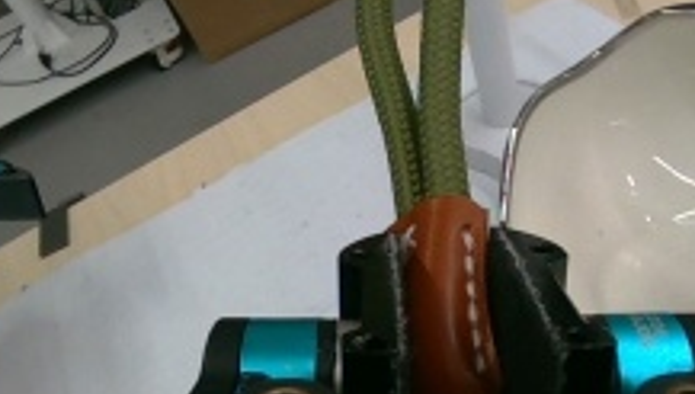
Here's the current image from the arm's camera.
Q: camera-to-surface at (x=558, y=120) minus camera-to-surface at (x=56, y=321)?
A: -129 millimetres
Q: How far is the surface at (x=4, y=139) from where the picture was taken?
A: 1912 millimetres
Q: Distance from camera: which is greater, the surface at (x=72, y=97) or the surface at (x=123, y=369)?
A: the surface at (x=72, y=97)
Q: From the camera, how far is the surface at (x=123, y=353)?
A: 355 millimetres
